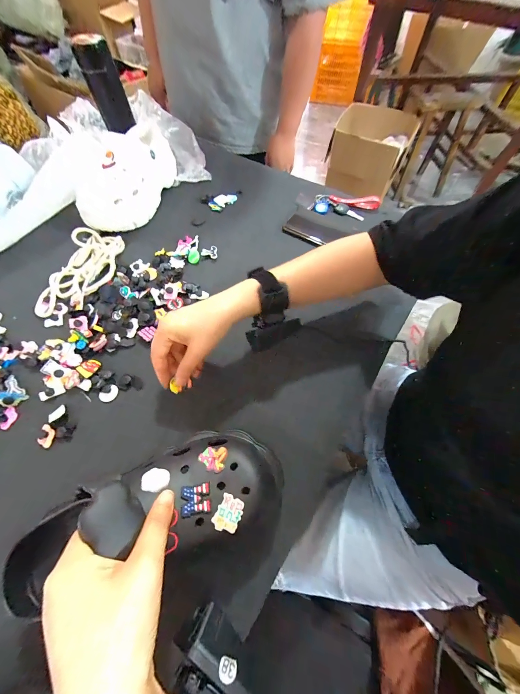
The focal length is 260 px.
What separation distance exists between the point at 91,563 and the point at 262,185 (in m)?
0.65

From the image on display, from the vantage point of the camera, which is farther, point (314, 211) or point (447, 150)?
point (447, 150)

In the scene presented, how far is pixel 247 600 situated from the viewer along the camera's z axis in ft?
0.92

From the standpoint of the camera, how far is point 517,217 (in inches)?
9.09

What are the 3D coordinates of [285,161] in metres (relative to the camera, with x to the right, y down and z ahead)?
(0.085, -0.601, 0.845)

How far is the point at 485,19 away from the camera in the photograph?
4.924ft

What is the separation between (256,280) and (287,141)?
0.72 metres

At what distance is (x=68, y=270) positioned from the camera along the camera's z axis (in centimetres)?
47.4

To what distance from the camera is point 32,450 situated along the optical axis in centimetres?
33.5

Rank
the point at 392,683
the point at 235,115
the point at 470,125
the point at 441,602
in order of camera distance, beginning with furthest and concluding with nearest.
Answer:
1. the point at 470,125
2. the point at 235,115
3. the point at 392,683
4. the point at 441,602

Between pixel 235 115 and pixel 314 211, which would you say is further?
pixel 235 115

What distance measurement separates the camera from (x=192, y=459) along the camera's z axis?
263mm

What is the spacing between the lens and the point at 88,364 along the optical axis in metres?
0.38

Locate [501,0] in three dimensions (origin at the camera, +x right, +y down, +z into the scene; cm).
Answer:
(134.6, -192.6, 142.2)

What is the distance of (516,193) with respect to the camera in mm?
219

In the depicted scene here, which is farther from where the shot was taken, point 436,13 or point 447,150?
point 447,150

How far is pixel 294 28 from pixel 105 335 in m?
0.85

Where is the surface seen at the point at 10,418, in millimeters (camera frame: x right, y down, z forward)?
(-327, 94, 352)

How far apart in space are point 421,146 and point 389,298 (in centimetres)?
216.6

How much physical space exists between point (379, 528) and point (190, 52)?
1189 mm

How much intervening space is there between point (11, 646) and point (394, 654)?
0.61m

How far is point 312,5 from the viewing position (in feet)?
2.04

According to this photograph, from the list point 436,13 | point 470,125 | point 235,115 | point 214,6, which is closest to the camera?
point 214,6
